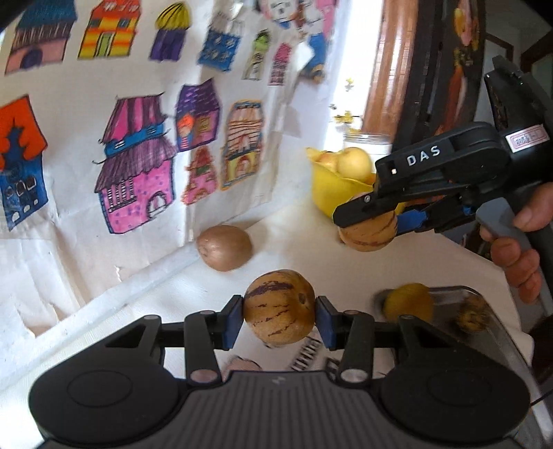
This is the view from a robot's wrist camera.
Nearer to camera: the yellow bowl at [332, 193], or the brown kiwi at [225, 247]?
The brown kiwi.
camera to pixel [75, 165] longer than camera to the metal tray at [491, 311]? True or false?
False.
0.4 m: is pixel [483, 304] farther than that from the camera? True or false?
False.
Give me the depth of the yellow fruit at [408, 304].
0.220 m.
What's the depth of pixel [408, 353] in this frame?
0.065 m.
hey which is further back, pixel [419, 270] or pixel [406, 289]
Pixel [419, 270].
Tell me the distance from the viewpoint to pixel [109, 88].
0.121 m.
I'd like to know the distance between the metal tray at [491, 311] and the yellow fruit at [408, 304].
0.134 m.
